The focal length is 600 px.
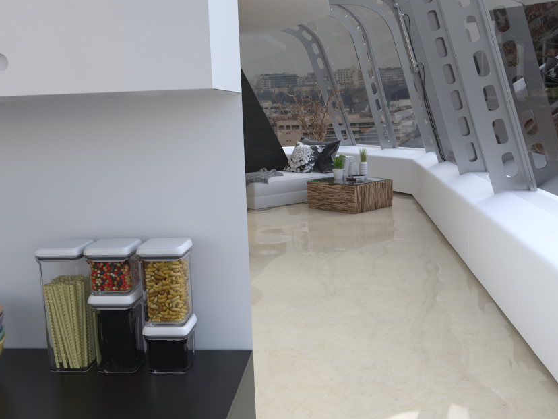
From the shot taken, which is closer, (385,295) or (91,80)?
(91,80)

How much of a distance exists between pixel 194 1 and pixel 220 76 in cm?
17

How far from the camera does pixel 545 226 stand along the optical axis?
377 cm

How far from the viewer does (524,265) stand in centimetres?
358

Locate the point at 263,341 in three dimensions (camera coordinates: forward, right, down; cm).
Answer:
(388, -10, 86)

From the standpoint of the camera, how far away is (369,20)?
32.9 feet

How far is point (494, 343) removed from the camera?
12.2 feet

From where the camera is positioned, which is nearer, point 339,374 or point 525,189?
point 339,374

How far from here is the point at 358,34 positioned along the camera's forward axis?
10.5m

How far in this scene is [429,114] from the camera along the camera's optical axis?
8.06 metres

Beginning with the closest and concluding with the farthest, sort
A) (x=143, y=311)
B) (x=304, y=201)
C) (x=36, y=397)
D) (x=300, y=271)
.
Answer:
(x=36, y=397) → (x=143, y=311) → (x=300, y=271) → (x=304, y=201)

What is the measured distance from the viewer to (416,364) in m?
3.45

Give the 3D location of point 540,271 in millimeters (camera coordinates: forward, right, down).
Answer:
(3295, 1447, 343)

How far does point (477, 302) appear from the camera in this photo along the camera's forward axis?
4487 millimetres

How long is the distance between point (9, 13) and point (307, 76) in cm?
1101

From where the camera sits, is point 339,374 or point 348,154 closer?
point 339,374

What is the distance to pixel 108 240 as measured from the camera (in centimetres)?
149

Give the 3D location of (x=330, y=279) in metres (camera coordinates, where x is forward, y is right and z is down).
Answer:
(5.24, 0.45, 0.61)

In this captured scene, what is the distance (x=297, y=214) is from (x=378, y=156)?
2.71 meters

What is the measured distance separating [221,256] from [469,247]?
4086 mm

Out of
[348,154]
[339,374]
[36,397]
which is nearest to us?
[36,397]

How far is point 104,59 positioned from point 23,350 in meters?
0.90

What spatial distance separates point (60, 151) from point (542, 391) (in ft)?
8.80
